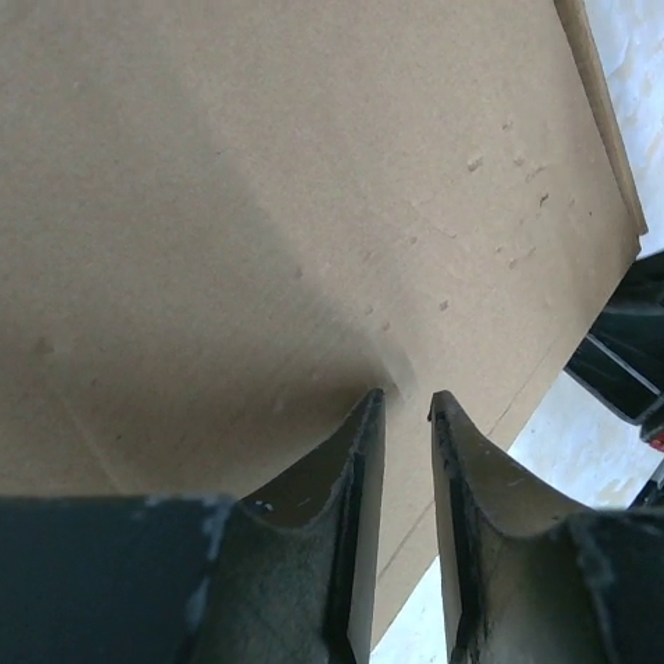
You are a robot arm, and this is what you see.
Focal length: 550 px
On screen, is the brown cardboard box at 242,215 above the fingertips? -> Yes.
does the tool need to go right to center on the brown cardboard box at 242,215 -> No.
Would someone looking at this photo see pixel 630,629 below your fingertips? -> Yes.
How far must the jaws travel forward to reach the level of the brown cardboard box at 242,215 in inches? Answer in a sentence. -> Only counting the approach direction, the brown cardboard box at 242,215 is forward of the fingertip plane by 0.6 inches.
